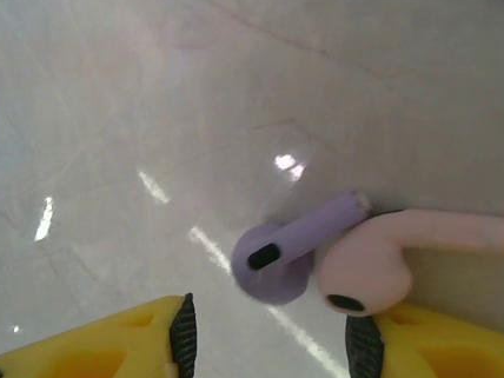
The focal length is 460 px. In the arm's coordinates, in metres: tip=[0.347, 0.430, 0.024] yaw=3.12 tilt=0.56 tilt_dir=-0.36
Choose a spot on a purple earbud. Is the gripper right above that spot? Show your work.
Purple earbud: pixel (286, 250)
Going straight down, the gripper lands at: (277, 311)
Offset right in the image ~ 0.004 m
Offset up in the image ~ 0.017 m
Image right, in the arm's axes = (cos(yaw), sin(yaw)) = (cos(3.12), sin(3.12)) = (-1.000, 0.022)
Image up, in the arm's axes = (-sin(yaw), cos(yaw)) = (-0.022, -1.000)
Move = offset right * image right + offset up * image up = 0.004 * (-1.000, 0.022) + 0.017 * (-0.022, -1.000) = (-0.004, -0.017) m
Goal = tip + move = (0.347, 0.430) + (-0.004, -0.017) = (0.343, 0.413) m
Length of the move = sqrt((-0.004)**2 + (-0.017)**2) = 0.017 m
Lined up (within 0.02 m)? 0.017 < 0.02, so yes
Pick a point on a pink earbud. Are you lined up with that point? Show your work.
Pink earbud: pixel (398, 256)
Going straight down, the gripper lands at: (277, 311)
Offset right in the image ~ 0.023 m
Offset up in the image ~ 0.019 m
Image right, in the arm's axes = (cos(yaw), sin(yaw)) = (cos(3.12), sin(3.12)) = (-1.000, 0.022)
Image up, in the arm's axes = (-sin(yaw), cos(yaw)) = (-0.022, -1.000)
Move = offset right * image right + offset up * image up = 0.023 * (-1.000, 0.022) + 0.019 * (-0.022, -1.000) = (-0.023, -0.018) m
Goal = tip + move = (0.347, 0.430) + (-0.023, -0.018) = (0.324, 0.412) m
Length of the move = sqrt((-0.023)**2 + (-0.018)**2) = 0.029 m
Lined up (within 0.02 m)? 0.029 >= 0.02, so no
